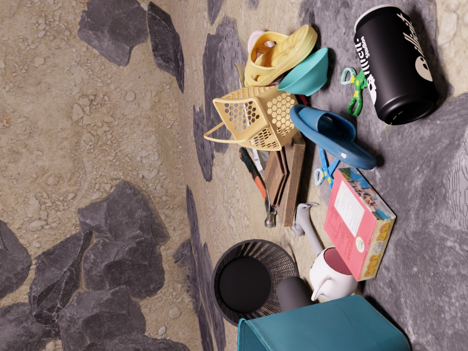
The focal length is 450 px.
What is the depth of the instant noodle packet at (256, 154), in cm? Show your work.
Opposite edges: (234, 62), (264, 171)
Actual span parallel to the image plane ~ 28.6 cm
Span in pixels = sqrt((264 - 234)**2 + (171 - 62)**2) = 113 px
Depth = focal length * actual span / span in pixels = 450 * 28.6 / 113 = 113.9 cm
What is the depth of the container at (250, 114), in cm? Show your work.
Opposite edges: (204, 133), (296, 133)
Actual span parallel to the image plane ~ 19.5 cm
Span in pixels = 296 - 204 = 92 px
Depth = focal length * actual span / span in pixels = 450 * 19.5 / 92 = 95.4 cm
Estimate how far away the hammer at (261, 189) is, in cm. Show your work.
Opposite edges: (244, 147), (273, 227)
Actual span parallel to the image plane ~ 25.3 cm
Span in pixels = sqrt((273 - 244)**2 + (227 - 147)**2) = 85 px
Depth = focal length * actual span / span in pixels = 450 * 25.3 / 85 = 133.9 cm
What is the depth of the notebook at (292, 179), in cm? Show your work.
Opposite edges: (297, 132), (282, 226)
Actual span parallel to the image plane ~ 21.6 cm
Span in pixels = sqrt((297 - 282)**2 + (226 - 132)**2) = 95 px
Depth = focal length * actual span / span in pixels = 450 * 21.6 / 95 = 102.3 cm
